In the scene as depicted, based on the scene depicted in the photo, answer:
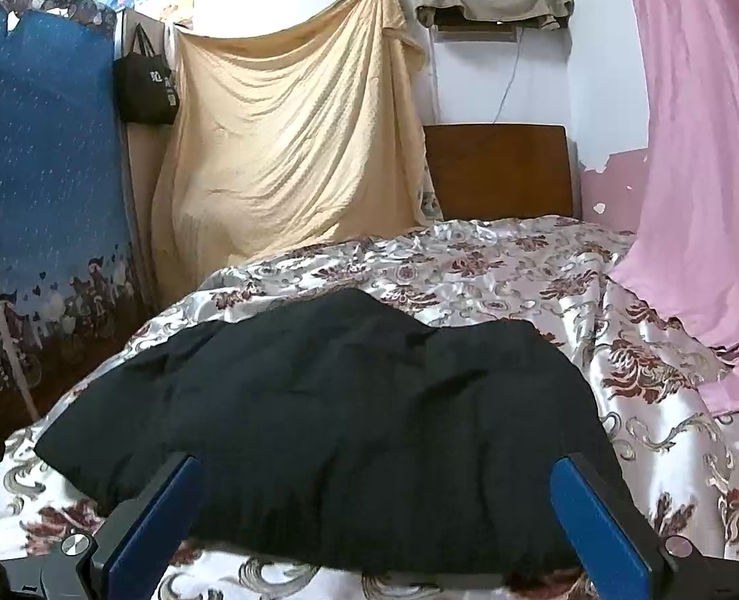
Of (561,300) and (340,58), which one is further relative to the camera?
(340,58)

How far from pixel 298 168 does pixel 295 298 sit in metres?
0.899

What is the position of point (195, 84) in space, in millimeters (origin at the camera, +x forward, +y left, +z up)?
(1615, 797, 1016)

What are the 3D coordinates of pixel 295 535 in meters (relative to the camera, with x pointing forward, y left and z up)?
(0.243, 0.050, -0.158)

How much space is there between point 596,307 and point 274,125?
1.498 metres

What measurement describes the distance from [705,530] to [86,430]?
0.505 meters

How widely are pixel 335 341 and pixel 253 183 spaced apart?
4.405 feet

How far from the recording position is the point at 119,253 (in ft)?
4.107

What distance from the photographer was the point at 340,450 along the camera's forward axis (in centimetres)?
26.3

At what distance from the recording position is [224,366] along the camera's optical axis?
1.201 feet

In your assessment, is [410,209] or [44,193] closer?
[44,193]

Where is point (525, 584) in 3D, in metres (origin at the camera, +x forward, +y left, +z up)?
(0.215, -0.106, -0.189)

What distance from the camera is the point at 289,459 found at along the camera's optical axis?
26.2 cm

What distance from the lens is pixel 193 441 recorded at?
28.1 centimetres

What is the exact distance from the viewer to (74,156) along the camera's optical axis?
1014 mm

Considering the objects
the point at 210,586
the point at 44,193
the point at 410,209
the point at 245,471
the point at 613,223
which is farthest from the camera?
the point at 410,209

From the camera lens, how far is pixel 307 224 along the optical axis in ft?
4.933

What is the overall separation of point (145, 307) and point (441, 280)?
113.8 cm

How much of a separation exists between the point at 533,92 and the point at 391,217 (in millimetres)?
998

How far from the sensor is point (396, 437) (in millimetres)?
271

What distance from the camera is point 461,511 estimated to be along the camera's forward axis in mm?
232

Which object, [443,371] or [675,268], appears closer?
[443,371]

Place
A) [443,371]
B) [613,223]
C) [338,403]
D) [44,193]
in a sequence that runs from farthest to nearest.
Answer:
[613,223] > [44,193] > [443,371] > [338,403]
